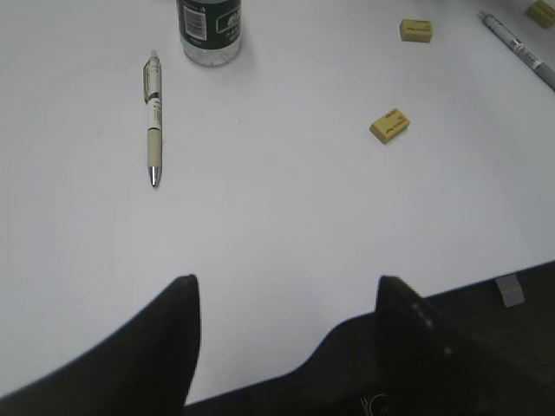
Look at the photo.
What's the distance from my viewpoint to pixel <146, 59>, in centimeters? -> Approximately 42.2 cm.
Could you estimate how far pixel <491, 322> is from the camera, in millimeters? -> Pixel <491, 322> sits about 1078 mm away.
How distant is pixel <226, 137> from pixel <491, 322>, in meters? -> They're about 0.976 m apart.
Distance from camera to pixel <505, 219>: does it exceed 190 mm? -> Yep.
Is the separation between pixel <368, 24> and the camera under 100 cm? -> Yep.
